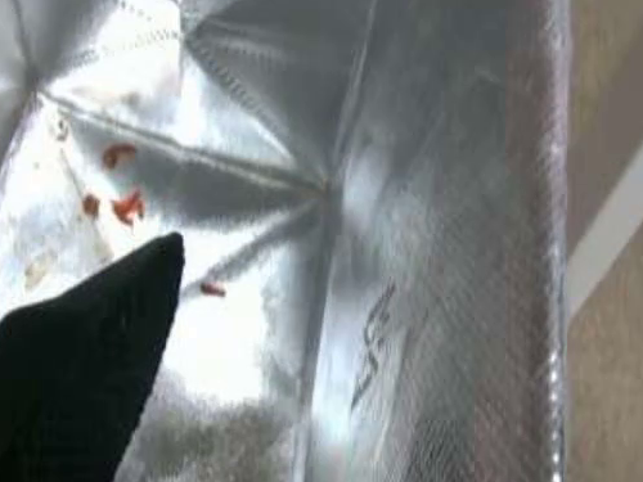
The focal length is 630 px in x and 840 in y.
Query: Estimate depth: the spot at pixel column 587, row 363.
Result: Roughly 14.3 inches.
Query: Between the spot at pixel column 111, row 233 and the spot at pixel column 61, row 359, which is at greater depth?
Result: Farther: the spot at pixel column 111, row 233
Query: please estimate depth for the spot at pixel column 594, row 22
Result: Approximately 20.5 inches.
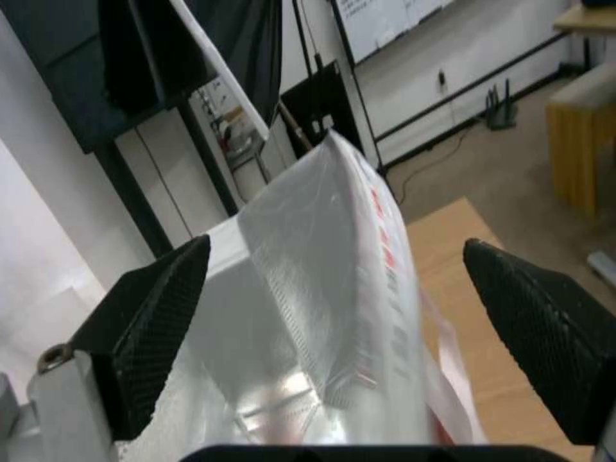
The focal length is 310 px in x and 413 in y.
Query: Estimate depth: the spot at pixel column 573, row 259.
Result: Roughly 51.4 inches.
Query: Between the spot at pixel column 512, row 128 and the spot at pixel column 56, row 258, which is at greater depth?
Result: Farther: the spot at pixel column 512, row 128
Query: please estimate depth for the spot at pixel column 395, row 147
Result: Approximately 106.6 inches.
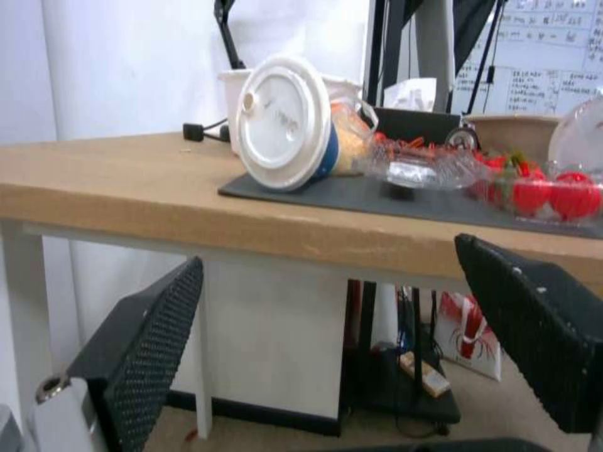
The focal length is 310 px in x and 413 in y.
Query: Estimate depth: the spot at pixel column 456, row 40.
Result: Roughly 47.0 inches.
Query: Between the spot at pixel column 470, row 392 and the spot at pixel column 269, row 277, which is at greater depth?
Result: Farther: the spot at pixel column 470, row 392
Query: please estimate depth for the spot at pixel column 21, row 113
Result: Approximately 30.5 inches.
